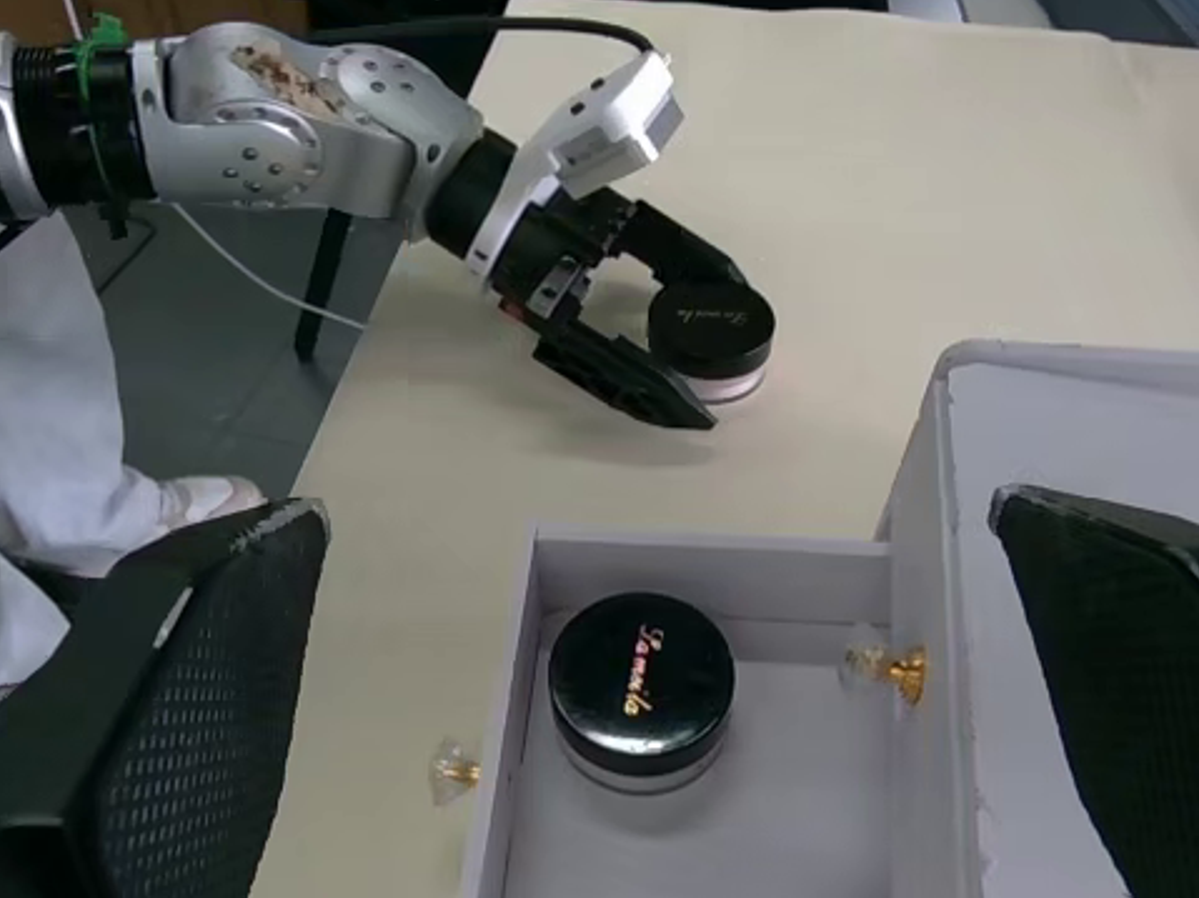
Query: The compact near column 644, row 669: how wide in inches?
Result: 2
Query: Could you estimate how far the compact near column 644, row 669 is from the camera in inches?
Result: 11
